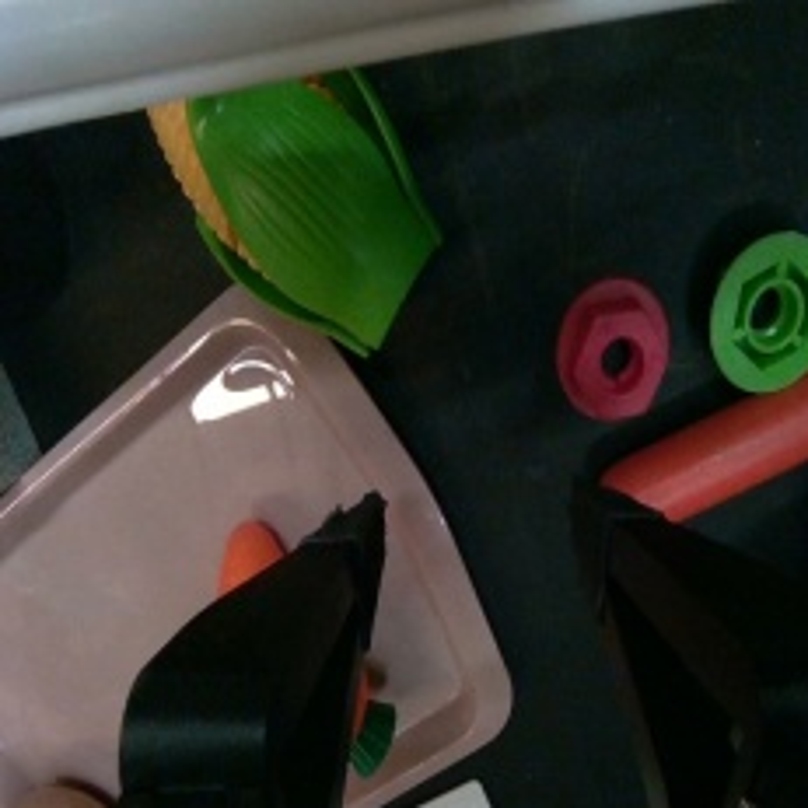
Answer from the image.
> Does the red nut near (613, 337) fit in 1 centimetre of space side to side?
No
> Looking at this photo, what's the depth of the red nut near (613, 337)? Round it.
16 centimetres
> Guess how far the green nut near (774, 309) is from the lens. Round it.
16 centimetres
